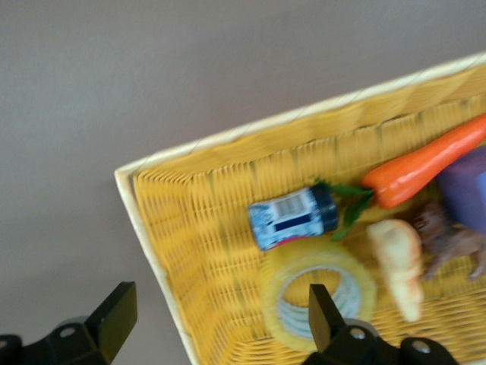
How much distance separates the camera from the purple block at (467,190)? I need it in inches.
10.3 in.
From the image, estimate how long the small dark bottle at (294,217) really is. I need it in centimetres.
7.9 cm.
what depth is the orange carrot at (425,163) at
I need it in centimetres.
26.7 cm.
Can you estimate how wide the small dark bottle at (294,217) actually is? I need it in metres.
0.039 m.
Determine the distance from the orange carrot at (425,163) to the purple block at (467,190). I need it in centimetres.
4.3 cm.
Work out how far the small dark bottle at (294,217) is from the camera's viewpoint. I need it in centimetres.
26.5 cm.
